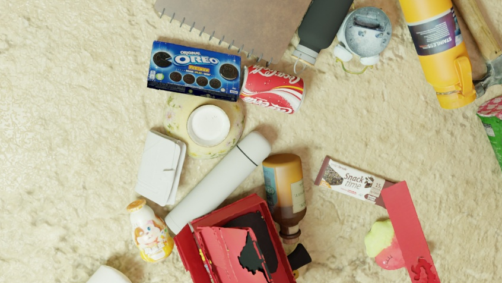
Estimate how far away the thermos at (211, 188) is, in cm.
94.2
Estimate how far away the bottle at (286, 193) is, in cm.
95.5
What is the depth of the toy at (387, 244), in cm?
101.1
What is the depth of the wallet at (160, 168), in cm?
91.7
